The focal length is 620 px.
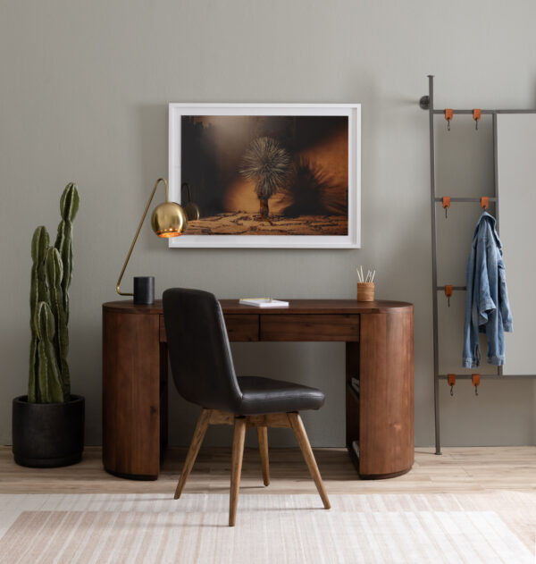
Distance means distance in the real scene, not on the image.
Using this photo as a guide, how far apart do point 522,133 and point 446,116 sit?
40 centimetres

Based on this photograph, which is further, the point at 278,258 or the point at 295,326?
the point at 278,258

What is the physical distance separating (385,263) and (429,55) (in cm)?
112

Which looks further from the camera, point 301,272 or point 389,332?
point 301,272

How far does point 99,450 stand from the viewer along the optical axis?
10.6ft

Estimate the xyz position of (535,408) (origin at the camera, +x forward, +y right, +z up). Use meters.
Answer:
(3.32, 1.43, -0.67)

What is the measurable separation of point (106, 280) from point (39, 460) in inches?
37.6

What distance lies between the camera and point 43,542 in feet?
7.00

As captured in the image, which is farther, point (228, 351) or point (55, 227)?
point (55, 227)

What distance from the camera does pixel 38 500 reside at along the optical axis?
2.50 m

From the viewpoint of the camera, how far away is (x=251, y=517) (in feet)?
7.72

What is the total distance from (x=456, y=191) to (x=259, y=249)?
1.10m

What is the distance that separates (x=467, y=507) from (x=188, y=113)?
2.29 m

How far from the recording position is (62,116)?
3266mm

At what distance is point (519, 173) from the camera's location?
3.21 meters

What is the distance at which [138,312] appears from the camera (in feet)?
8.98

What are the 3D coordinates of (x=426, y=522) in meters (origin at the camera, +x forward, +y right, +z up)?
(2.32, 0.60, -0.90)

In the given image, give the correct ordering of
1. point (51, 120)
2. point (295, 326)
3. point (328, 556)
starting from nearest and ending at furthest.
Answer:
point (328, 556) < point (295, 326) < point (51, 120)

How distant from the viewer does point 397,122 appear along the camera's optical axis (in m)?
3.29

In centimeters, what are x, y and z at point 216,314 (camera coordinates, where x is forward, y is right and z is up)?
(225, -19, -12)

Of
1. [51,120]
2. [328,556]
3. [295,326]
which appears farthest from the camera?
[51,120]

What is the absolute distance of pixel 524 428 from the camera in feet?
10.9

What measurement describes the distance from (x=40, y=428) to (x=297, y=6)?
2.50 meters
